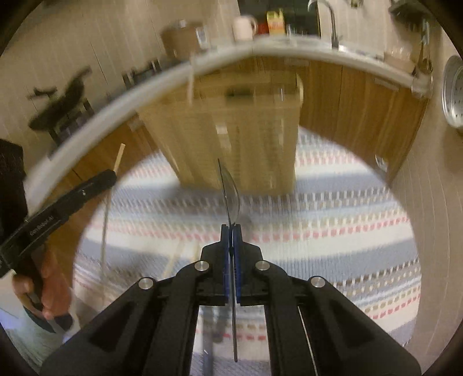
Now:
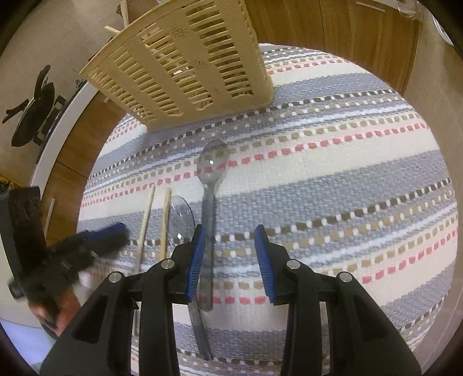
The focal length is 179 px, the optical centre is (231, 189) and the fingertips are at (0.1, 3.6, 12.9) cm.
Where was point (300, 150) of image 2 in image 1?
[306, 237]
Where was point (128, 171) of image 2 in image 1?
[155, 215]
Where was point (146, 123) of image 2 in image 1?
[181, 178]
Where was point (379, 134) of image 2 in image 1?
[366, 228]
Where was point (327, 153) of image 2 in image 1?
[325, 241]
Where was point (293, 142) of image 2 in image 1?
[302, 229]
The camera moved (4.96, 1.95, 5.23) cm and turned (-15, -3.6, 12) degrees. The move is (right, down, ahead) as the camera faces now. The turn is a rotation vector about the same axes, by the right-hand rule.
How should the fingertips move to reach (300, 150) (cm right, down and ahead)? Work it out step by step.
Match in image 1: (306, 237)
Lens distortion: too large to triangulate
Depth by eye ≈ 15.3 cm
Right of the camera ≈ 6.3 cm
Down from the camera ≈ -3.5 cm
From the fingertips = (right, down, depth) − fingertips = (6.3, -3.5, 15.3) − (0.1, 3.6, 12.9) = (6.2, -7.1, 2.4) cm
Between the fingers? no
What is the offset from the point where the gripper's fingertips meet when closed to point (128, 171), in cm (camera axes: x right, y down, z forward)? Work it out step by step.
Match in image 1: (155, 215)
Lens distortion: too large to triangulate
Depth by eye ≈ 23.1 cm
Right of the camera ≈ -15.1 cm
Down from the camera ≈ -2.5 cm
From the fingertips = (right, down, depth) − fingertips = (-15.1, -2.5, 23.1) − (0.1, 3.6, 12.9) = (-15.2, -6.1, 10.2) cm
Between the fingers? no
